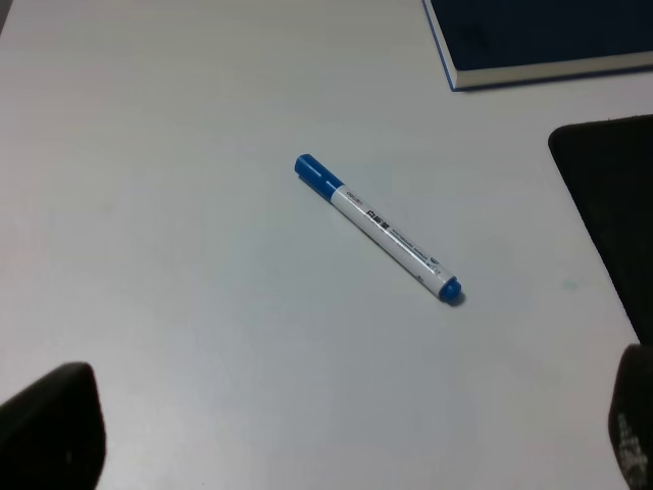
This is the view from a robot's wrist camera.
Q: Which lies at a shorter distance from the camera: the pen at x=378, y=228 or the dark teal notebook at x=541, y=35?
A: the pen
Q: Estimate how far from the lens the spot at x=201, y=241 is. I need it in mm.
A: approx. 392 millimetres
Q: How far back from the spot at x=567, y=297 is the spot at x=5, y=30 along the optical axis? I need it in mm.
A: approx. 112 millimetres
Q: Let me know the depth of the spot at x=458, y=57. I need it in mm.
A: approx. 465 millimetres
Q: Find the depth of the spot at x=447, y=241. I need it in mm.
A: approx. 396 millimetres
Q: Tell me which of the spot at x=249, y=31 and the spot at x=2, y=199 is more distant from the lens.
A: the spot at x=249, y=31
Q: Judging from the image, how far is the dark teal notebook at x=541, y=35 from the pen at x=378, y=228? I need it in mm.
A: approx. 225 millimetres
